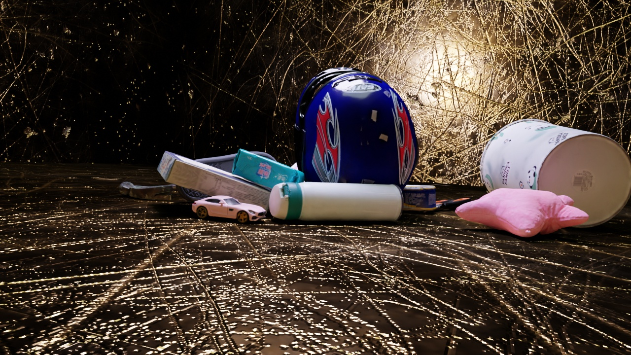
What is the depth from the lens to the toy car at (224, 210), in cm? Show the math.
Opposite edges: (192, 205), (266, 212)
Real size across the view ≈ 11.9 cm
Size in the image = √((266 - 192)² + (212 - 205)²) = 74 px
Focal length ≈ 450 px
Depth = focal length · real size / size in the image = 450 · 11.9 / 74 = 72.4 cm
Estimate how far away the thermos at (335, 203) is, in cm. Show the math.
Opposite edges: (269, 201), (402, 201)
Real size across the view ≈ 22.6 cm
Size in the image = 402 - 269 = 133 px
Depth = focal length · real size / size in the image = 450 · 22.6 / 133 = 76.5 cm
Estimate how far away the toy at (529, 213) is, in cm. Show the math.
Opposite edges: (456, 208), (588, 219)
Real size across the view ≈ 21.8 cm
Size in the image = √((588 - 456)² + (219 - 208)²) = 132 px
Depth = focal length · real size / size in the image = 450 · 21.8 / 132 = 74.3 cm
